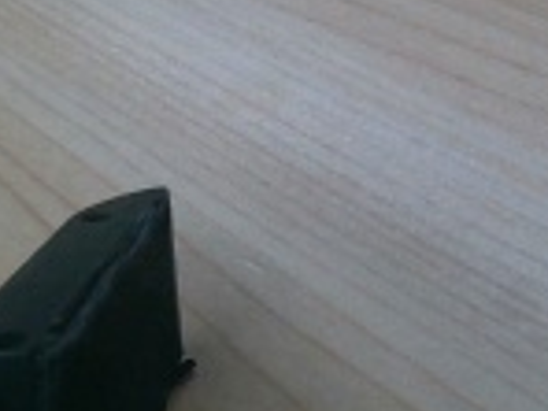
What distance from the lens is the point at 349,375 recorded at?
0.10m

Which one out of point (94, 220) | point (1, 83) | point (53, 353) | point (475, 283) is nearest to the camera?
point (53, 353)

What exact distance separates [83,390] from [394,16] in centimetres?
8.6

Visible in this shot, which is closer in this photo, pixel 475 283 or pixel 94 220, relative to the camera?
pixel 94 220

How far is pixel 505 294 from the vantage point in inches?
4.21

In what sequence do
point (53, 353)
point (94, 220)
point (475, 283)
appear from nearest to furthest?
point (53, 353)
point (94, 220)
point (475, 283)

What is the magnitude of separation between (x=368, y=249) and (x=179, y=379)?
0.03 meters

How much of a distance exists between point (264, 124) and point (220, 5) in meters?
0.03

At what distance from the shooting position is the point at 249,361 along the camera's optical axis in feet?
0.35

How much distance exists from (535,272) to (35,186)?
73 mm

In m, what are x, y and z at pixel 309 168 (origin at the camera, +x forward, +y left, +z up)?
(0.120, -0.006, 0.006)

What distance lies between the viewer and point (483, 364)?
10.3 centimetres

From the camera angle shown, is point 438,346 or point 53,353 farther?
point 438,346

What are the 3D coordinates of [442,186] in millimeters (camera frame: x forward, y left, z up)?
(116, -25, 3)

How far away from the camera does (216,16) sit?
0.14m

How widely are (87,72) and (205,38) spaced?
0.77 inches

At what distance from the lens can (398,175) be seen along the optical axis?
0.12 meters

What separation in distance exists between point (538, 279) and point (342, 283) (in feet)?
0.09

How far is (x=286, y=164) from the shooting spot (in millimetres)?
121

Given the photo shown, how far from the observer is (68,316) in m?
0.07

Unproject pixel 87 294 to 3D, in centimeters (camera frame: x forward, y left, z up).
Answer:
(7.3, 1.6, -0.8)

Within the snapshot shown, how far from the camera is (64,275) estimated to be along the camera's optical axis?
0.08 meters
